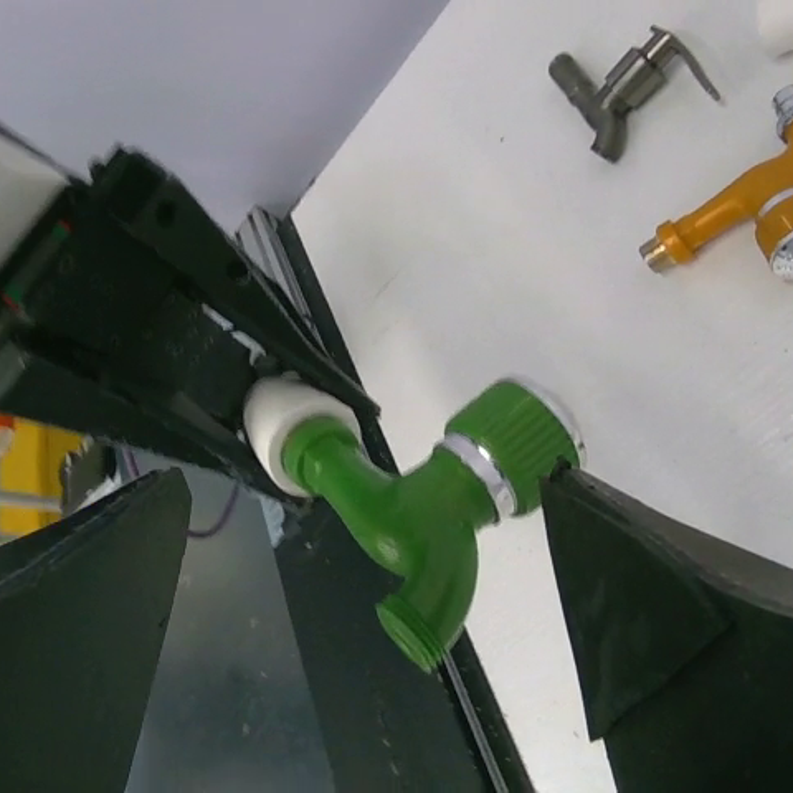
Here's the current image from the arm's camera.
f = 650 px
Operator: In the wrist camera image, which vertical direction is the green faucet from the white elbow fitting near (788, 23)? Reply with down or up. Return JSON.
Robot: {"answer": "down"}
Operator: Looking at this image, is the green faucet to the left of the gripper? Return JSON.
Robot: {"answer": false}
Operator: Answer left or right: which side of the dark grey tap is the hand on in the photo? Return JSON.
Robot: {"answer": "left"}
